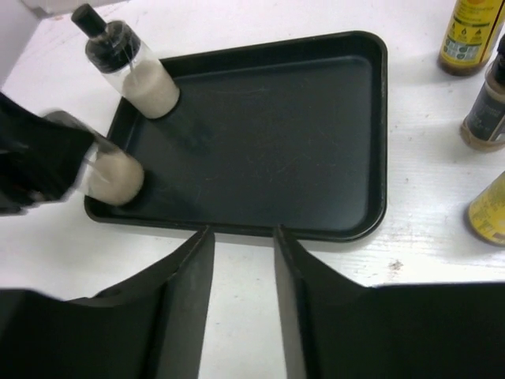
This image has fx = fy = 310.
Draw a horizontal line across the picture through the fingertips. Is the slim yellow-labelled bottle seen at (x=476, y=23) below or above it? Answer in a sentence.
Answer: In the picture, the slim yellow-labelled bottle seen at (x=476, y=23) is above the fingertips.
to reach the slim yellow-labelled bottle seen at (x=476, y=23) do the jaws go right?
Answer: yes
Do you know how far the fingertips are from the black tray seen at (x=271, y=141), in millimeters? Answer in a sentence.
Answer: The straight-line distance between the gripper tips and the black tray seen at (x=271, y=141) is 215 millimeters.
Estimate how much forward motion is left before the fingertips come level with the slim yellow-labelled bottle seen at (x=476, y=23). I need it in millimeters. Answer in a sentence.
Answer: Along the gripper's pointing direction, the slim yellow-labelled bottle seen at (x=476, y=23) lies ahead of the fingertips by 190 millimeters.
